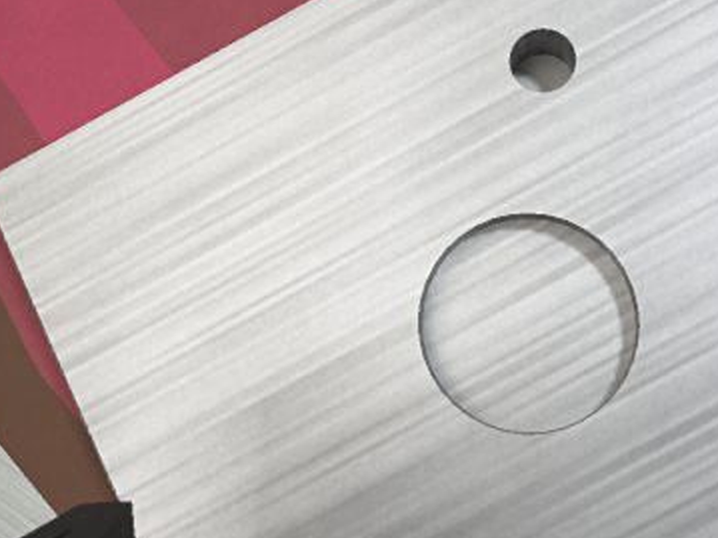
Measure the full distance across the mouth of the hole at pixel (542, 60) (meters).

about 0.009 m

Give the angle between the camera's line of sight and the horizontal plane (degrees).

about 78°

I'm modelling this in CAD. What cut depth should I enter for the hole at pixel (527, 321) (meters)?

about 0.005 m

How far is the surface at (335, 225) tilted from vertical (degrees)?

about 90°

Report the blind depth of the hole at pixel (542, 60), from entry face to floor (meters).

about 0.012 m

